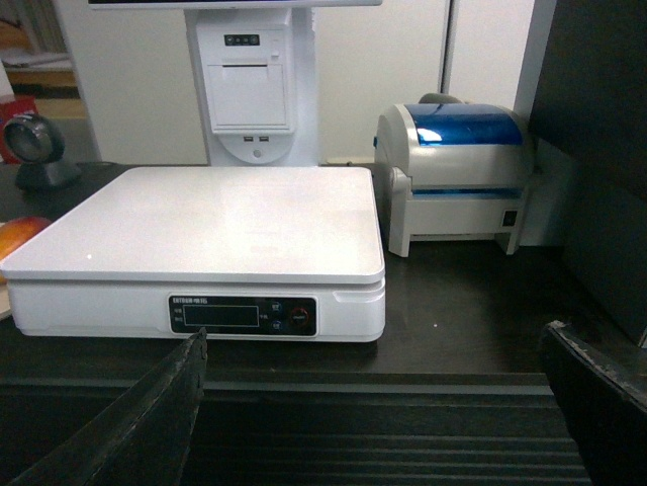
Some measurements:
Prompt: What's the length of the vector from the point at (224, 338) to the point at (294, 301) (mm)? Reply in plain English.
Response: Taking depth into account, the point at (224, 338) and the point at (294, 301) are 75 millimeters apart.

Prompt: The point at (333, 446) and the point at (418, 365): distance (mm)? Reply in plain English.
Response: A string stretched from the point at (333, 446) to the point at (418, 365) would measure 125 millimeters.

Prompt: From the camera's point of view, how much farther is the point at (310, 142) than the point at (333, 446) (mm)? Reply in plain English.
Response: Measured from the camera, the point at (310, 142) sits behind the point at (333, 446) by 235 millimeters.

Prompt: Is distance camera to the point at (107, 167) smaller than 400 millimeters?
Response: no

